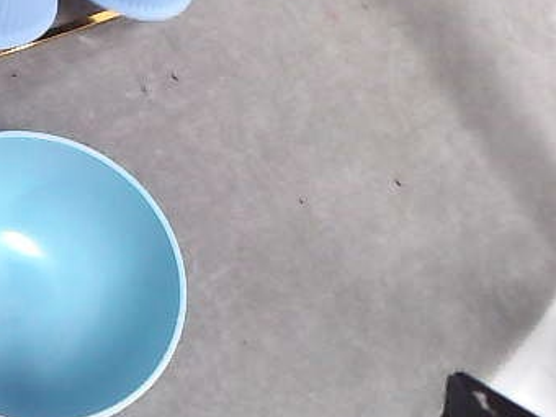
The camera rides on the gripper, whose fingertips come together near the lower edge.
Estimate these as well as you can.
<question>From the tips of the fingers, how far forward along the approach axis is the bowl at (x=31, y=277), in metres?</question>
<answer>approx. 0.195 metres</answer>
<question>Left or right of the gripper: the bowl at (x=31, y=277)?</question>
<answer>left</answer>
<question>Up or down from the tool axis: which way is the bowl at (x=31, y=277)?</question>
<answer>down</answer>
